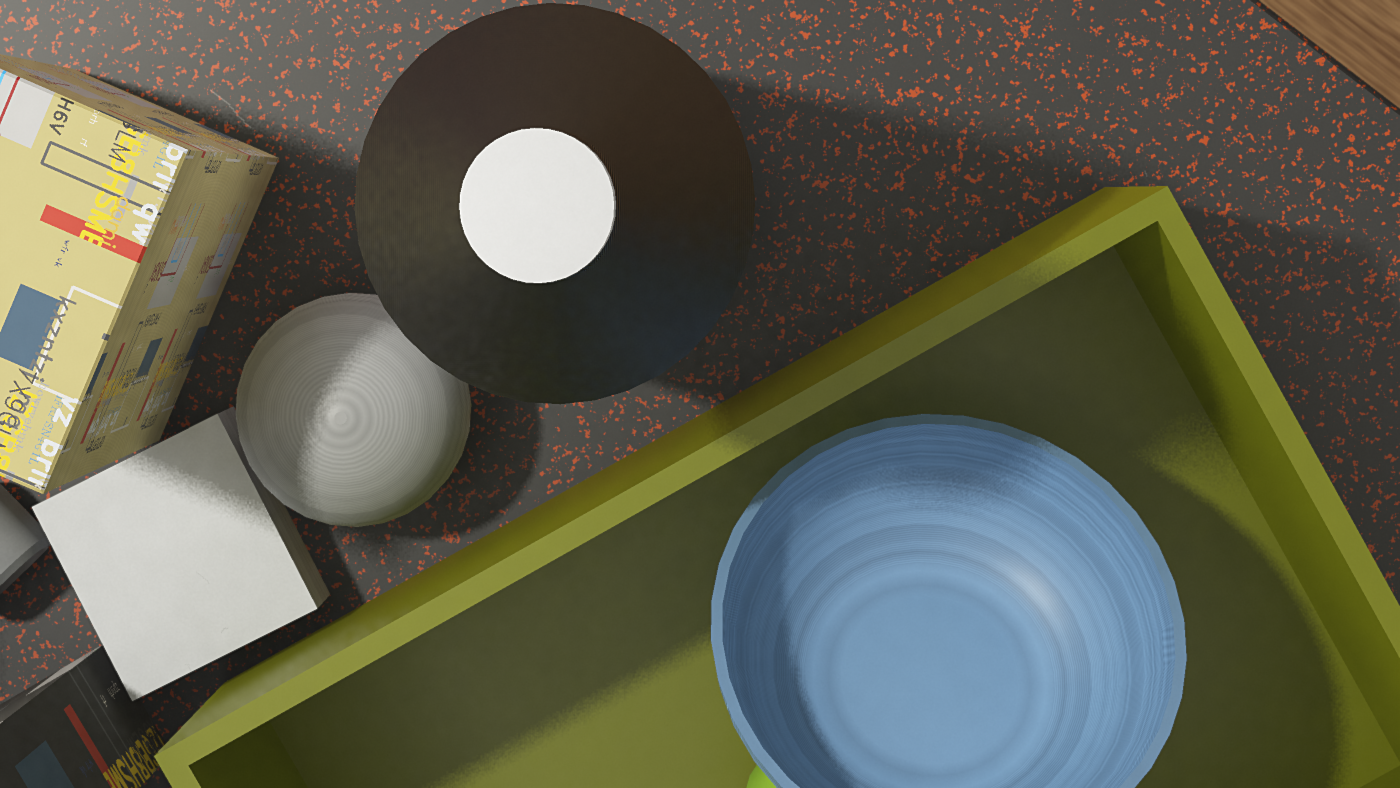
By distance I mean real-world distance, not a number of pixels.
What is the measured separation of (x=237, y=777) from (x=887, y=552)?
191 mm

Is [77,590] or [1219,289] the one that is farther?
[77,590]

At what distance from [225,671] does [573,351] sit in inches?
11.83

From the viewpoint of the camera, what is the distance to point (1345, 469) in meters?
0.911

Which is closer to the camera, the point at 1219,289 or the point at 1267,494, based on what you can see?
the point at 1219,289

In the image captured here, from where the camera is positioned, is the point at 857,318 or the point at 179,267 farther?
the point at 857,318

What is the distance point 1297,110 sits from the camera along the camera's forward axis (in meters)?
0.904

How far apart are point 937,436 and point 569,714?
0.487 ft

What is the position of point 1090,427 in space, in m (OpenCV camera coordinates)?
(0.116, 0.010, 0.907)

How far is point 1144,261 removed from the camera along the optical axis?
85.4 cm

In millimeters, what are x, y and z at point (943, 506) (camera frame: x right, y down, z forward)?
(68, 32, 861)

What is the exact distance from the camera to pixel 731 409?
86.2 centimetres

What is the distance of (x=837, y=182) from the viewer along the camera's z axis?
2.968ft

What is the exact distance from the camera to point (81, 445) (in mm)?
771

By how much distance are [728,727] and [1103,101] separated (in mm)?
216

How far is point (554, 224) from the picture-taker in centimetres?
59.5

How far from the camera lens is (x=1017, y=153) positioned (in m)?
0.904
